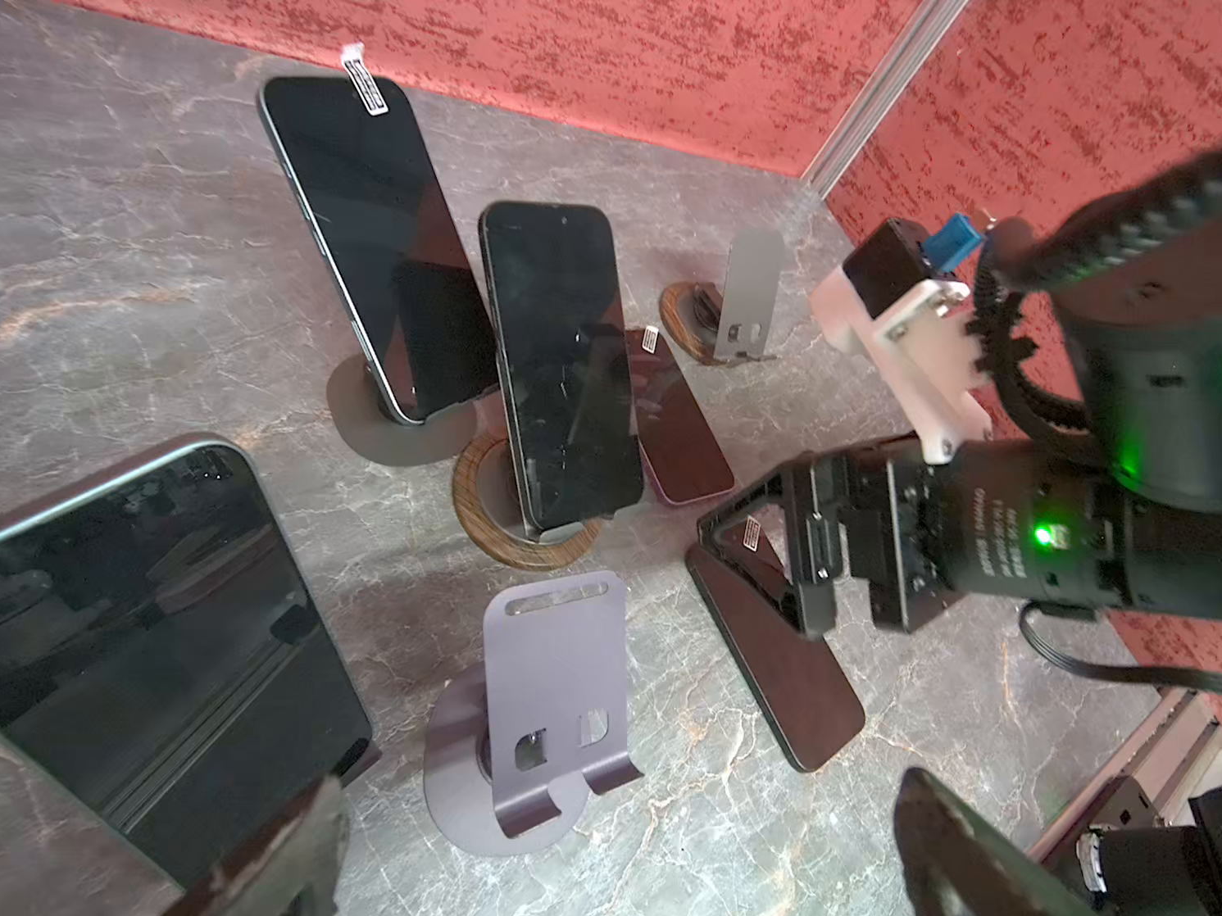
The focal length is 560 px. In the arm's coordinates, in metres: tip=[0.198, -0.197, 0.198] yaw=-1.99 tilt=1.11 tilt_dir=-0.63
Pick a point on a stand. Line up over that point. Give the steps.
Stand: at (525, 739)
Where the gripper would land: (434, 863)
Error right in the picture ~ 0.016 m
Error up in the picture ~ 0.035 m
Picture right, in the arm's axes = (cos(yaw), sin(yaw)) = (cos(-1.99), sin(-1.99)) = (-0.407, -0.913)
Picture up, in the arm's axes = (-sin(yaw), cos(yaw)) = (0.913, -0.407)
Move = error right * picture right + error up * picture up = 0.016 * (-0.407, -0.913) + 0.035 * (0.913, -0.407) = (0.025, -0.029) m
New position = tip + move = (0.198, -0.197) + (0.025, -0.029) = (0.223, -0.226) m
Distance to move = sqrt(0.025**2 + (-0.029)**2) = 0.038 m
Lined up already (within 0.02 m)? 0.038 >= 0.02, so no
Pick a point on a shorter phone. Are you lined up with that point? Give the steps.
Shorter phone: at (684, 459)
Where the gripper would land: (434, 863)
Error right in the picture ~ 0.135 m
Error up in the picture ~ 0.238 m
Picture right, in the arm's axes = (cos(yaw), sin(yaw)) = (cos(-1.99), sin(-1.99)) = (-0.407, -0.913)
Picture up, in the arm's axes = (-sin(yaw), cos(yaw)) = (0.913, -0.407)
Move = error right * picture right + error up * picture up = 0.135 * (-0.407, -0.913) + 0.238 * (0.913, -0.407) = (0.162, -0.220) m
New position = tip + move = (0.198, -0.197) + (0.162, -0.220) = (0.360, -0.417) m
Distance to move = sqrt(0.162**2 + (-0.220)**2) = 0.273 m
Lined up (within 0.02 m)? 0.273 >= 0.02, so no
